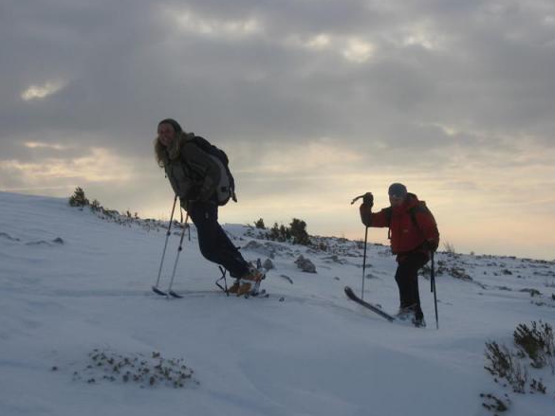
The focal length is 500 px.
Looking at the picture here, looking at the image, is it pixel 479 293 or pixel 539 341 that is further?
pixel 479 293

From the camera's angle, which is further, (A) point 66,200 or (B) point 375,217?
(A) point 66,200

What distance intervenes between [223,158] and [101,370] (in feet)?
9.89

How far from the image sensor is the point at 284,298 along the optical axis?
6354 mm

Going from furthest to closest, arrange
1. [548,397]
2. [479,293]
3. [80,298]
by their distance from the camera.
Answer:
[479,293] > [80,298] > [548,397]

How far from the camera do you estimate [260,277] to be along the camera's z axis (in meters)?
6.33

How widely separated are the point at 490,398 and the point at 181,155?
410cm

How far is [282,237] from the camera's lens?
17582mm

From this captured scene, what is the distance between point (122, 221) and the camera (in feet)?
45.6

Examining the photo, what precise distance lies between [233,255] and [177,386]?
2.66 m

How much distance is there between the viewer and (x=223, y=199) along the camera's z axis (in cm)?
605

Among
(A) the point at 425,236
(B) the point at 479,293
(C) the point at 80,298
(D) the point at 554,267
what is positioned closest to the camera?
(C) the point at 80,298

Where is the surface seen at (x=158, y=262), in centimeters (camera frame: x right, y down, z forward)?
(-198, 90, 834)

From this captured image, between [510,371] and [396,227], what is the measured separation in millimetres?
3229

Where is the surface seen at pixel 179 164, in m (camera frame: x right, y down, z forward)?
(-1.18, -0.53, 6.05)

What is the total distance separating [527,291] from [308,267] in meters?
6.21

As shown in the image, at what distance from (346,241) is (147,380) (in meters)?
19.8

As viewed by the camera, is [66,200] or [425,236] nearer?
[425,236]

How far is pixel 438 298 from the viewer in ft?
35.2

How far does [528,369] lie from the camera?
4.37 m

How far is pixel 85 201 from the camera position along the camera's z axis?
45.0ft

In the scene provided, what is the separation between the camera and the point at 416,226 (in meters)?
6.91

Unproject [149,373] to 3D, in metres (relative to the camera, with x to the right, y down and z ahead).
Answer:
(-0.98, 1.26, 3.81)
